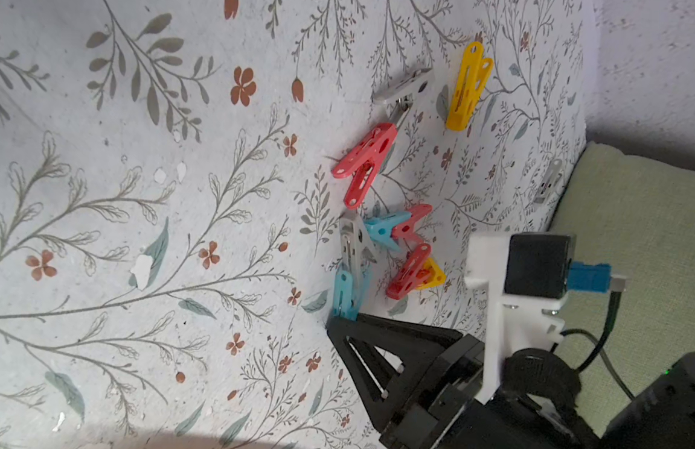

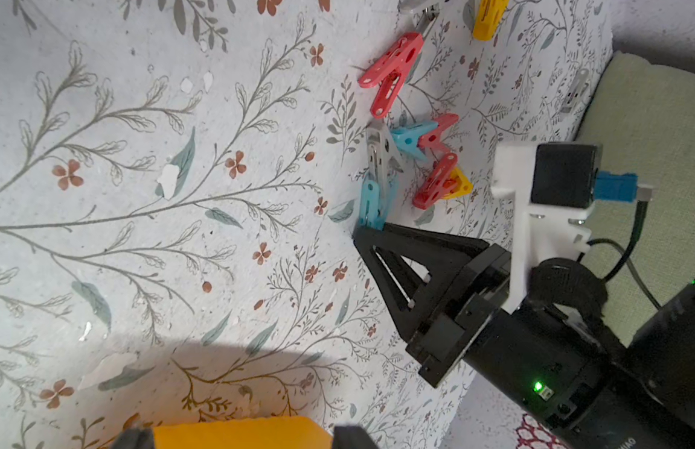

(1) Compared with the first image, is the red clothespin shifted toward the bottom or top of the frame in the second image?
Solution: Top
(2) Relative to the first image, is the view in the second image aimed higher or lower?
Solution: Lower
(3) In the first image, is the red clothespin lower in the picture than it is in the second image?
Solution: Yes
